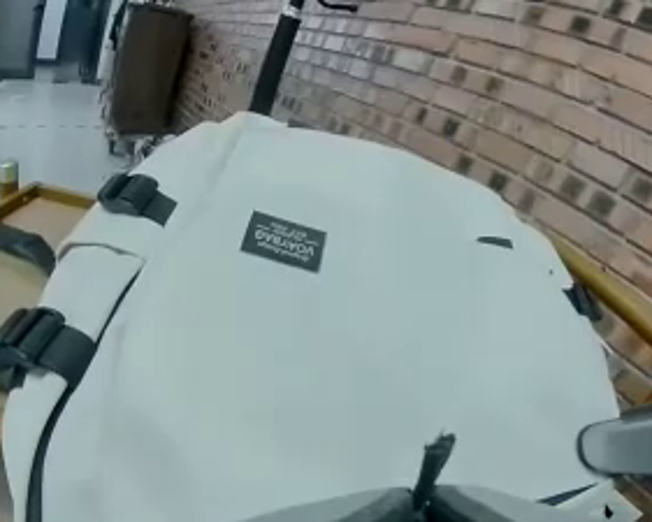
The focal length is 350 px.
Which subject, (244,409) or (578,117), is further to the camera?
(578,117)

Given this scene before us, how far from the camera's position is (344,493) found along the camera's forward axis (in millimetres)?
125

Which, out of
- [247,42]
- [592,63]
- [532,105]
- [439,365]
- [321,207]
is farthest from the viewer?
[247,42]

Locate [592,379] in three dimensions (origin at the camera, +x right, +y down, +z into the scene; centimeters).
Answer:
(16.2, 7.0, 16.5)

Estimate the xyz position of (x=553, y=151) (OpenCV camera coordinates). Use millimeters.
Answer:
(421, -229, 581)

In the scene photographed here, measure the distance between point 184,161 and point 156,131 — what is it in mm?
2830

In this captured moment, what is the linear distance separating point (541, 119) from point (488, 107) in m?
0.129

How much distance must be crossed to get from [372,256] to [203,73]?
2.475m

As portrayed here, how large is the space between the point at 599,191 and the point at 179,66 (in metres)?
2.846

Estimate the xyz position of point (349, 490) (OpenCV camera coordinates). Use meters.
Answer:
(0.005, 0.093, 0.125)

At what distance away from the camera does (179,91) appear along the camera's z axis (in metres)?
2.633

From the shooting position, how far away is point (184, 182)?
267 mm

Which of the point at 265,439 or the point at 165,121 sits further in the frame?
the point at 165,121

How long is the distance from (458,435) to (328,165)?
0.703 feet

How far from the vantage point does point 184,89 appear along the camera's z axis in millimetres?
2537

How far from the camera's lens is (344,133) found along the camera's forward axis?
108.5 cm

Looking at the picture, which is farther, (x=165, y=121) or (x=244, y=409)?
(x=165, y=121)

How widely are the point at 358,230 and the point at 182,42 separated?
9.510ft

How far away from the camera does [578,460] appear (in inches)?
5.37

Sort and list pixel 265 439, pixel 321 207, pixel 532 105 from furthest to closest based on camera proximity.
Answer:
1. pixel 532 105
2. pixel 321 207
3. pixel 265 439

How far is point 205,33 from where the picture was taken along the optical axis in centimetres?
224.2

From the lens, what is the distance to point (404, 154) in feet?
1.081

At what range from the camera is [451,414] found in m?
0.153
